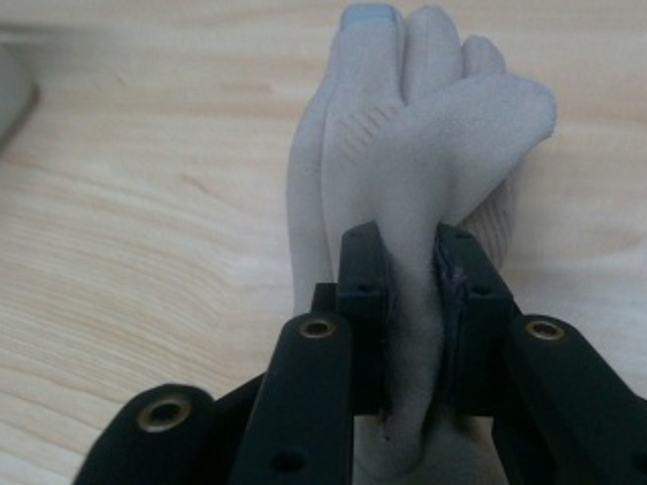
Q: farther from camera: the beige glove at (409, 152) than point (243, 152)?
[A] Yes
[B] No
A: [B] No
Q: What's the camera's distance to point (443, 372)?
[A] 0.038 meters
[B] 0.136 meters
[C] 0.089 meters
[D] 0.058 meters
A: [C] 0.089 meters
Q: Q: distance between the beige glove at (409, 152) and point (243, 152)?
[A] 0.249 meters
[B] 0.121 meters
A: [B] 0.121 meters
